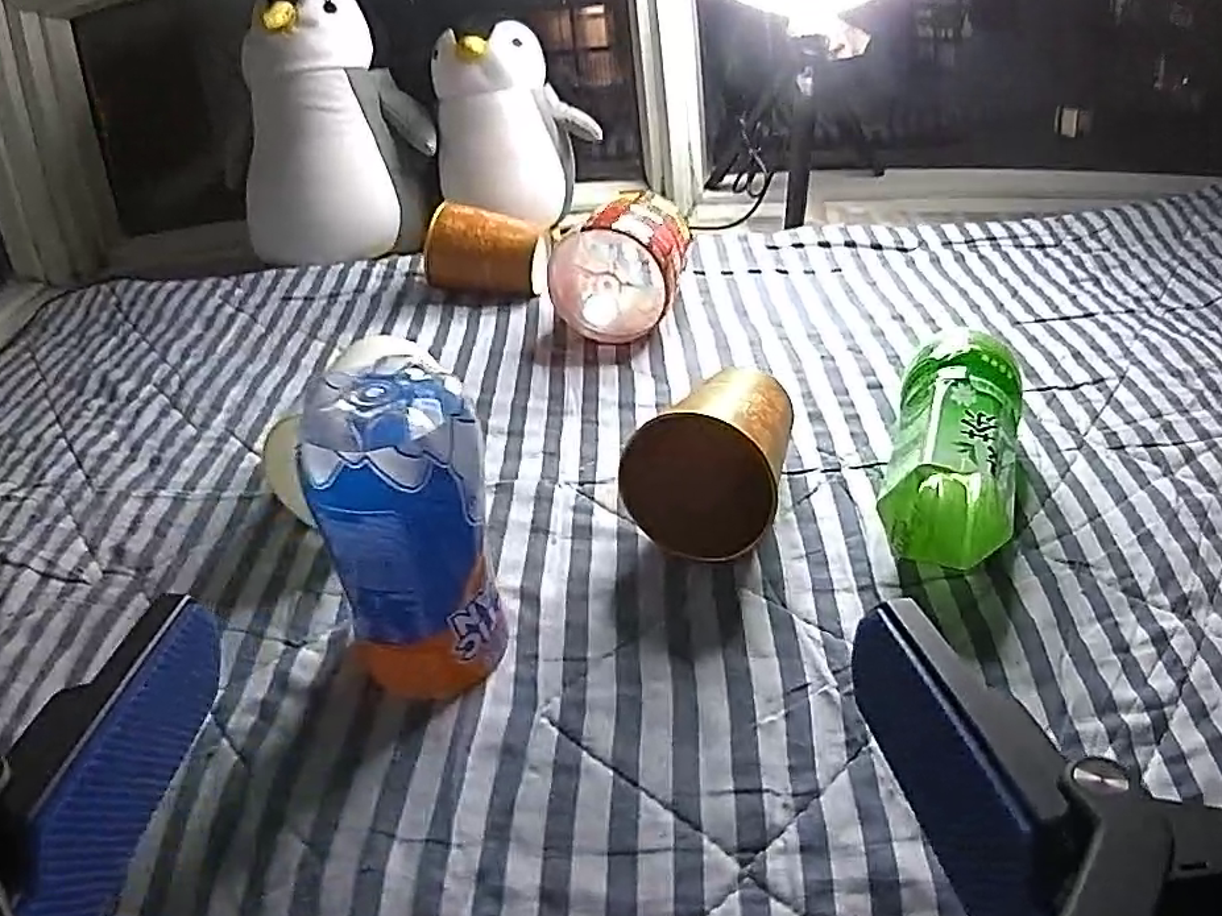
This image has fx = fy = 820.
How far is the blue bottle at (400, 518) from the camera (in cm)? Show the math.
Physical size: about 5.9 cm
Endpoints: (316, 530), (485, 507)
Size in the image = sqrt((485 - 316)^2 + (530 - 507)^2) = 171 px
Depth = focal length * physical size / size in the image = 820 * 5.9 / 171 = 28.3 cm
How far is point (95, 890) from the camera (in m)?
0.070
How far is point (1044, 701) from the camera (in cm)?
25.3
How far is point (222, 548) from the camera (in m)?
0.404
